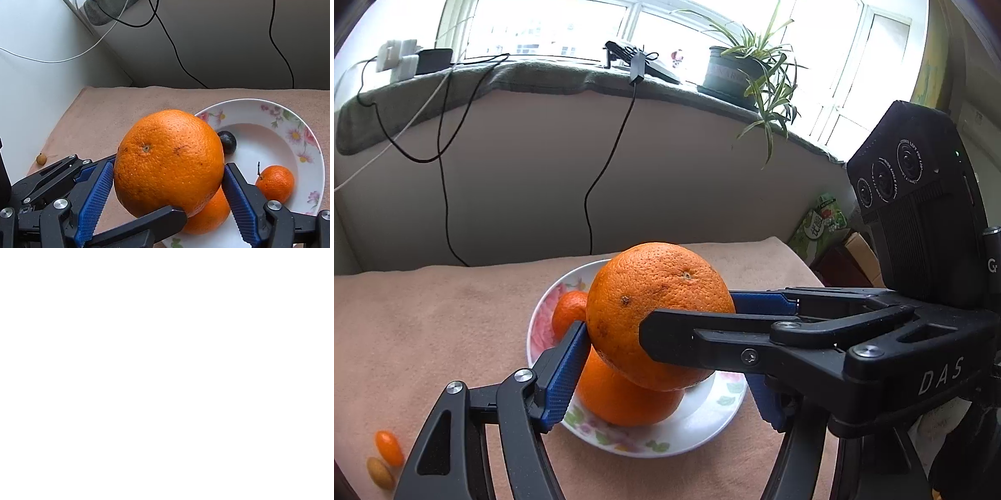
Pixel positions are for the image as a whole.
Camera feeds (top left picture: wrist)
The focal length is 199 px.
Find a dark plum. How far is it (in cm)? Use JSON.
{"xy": [227, 140], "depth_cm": 20.5}
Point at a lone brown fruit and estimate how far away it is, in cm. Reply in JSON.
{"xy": [40, 159], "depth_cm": 43.0}
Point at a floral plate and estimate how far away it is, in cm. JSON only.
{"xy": [303, 136], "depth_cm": 15.5}
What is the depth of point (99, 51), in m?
0.585
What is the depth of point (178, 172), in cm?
9.7
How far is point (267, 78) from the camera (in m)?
0.385
